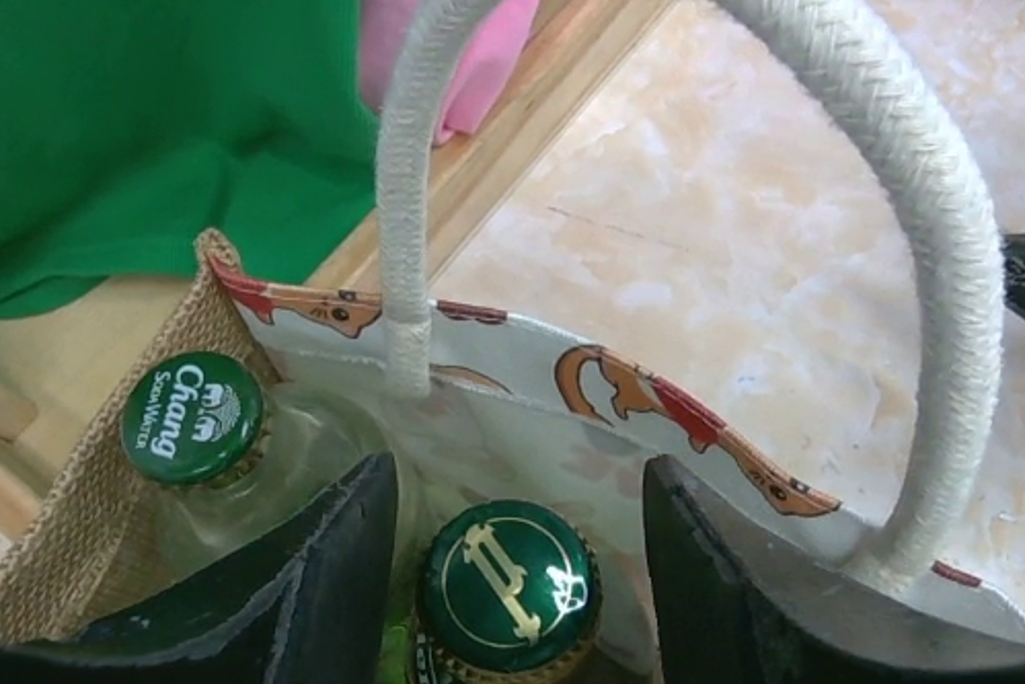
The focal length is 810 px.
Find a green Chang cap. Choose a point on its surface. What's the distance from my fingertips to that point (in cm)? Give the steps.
Where the fingertips would meet: at (520, 476), depth ≈ 14.9 cm
Green Chang cap: at (192, 418), depth ≈ 14.7 cm
Forward = object depth − fingertip depth = 14.7 − 14.9 = -0.2 cm
Right of the fingertips ≈ -6.1 cm
Down from the fingertips ≈ -1.1 cm
Distance = √(forward² + right² + down²) = √((-0.2)² + (-6.1)² + (-1.1)²) = 6.2 cm
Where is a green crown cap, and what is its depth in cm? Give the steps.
Position in the image: (512, 586)
Edges: (422, 587), (598, 587)
Size in pixels = 598 − 422 = 176 px
Actual size ≈ 2.5 cm
Depth = focal length × actual size ÷ size in pixels = 810 × 2.5 ÷ 176 = 11.5 cm
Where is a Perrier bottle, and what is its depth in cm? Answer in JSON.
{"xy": [535, 650], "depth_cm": 11.1}
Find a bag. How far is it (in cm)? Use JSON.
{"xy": [508, 407], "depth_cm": 20.2}
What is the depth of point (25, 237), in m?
0.332
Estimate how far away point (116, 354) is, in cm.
34.1
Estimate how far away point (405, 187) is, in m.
0.146
